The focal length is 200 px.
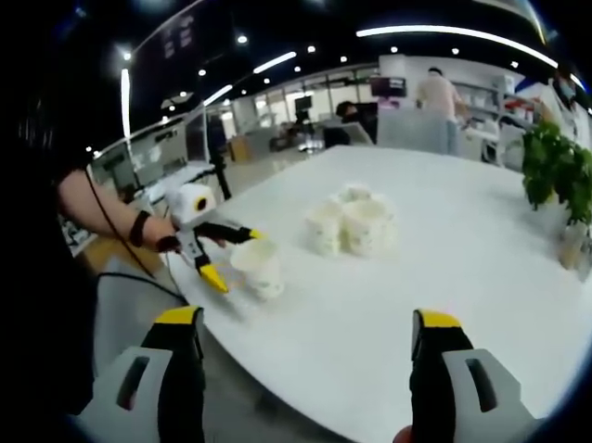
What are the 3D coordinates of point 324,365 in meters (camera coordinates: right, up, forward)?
(0.033, -0.177, 0.193)

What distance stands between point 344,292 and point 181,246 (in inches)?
10.52

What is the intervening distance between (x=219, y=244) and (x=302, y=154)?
465.3cm

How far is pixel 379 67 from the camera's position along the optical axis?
333.5 centimetres

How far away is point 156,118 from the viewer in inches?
159.01

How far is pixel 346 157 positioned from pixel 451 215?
0.69 m

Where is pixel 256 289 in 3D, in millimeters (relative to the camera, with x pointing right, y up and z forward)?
(-62, -106, 291)

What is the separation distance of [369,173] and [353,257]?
471 mm

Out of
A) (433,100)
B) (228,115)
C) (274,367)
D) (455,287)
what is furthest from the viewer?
(228,115)

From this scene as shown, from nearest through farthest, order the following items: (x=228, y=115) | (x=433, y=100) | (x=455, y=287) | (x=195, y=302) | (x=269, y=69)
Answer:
1. (x=455, y=287)
2. (x=195, y=302)
3. (x=433, y=100)
4. (x=269, y=69)
5. (x=228, y=115)

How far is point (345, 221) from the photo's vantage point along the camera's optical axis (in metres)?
0.33

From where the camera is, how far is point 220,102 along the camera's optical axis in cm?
474.8

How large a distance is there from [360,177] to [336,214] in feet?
1.39

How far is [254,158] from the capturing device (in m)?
4.98

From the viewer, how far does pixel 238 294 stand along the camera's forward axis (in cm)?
32.6

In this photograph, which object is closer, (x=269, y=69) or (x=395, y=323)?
(x=395, y=323)

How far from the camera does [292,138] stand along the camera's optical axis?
16.552ft

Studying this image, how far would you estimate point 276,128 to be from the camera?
16.206 feet

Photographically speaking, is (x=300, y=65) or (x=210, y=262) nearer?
(x=210, y=262)

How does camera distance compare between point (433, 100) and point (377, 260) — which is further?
point (433, 100)

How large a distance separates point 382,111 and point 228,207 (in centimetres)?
103.6

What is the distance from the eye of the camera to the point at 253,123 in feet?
17.22

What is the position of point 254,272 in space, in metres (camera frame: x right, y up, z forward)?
(-0.058, -0.070, 0.264)
